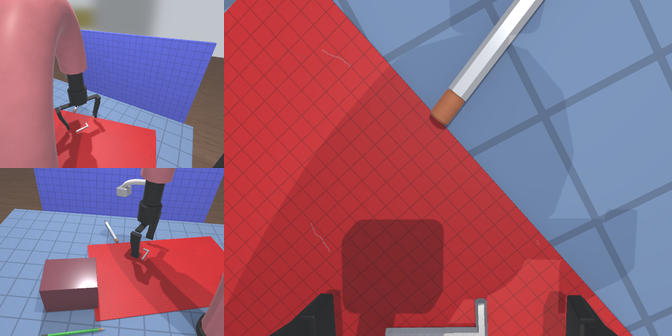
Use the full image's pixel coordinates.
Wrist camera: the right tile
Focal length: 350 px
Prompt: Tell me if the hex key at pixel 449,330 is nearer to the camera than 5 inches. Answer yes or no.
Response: no

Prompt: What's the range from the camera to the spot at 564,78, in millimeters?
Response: 161

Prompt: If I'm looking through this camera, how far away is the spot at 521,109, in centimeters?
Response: 16.4

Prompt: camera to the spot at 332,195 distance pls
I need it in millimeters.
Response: 176

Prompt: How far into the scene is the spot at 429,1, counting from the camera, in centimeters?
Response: 16.2

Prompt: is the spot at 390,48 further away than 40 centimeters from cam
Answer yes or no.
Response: no

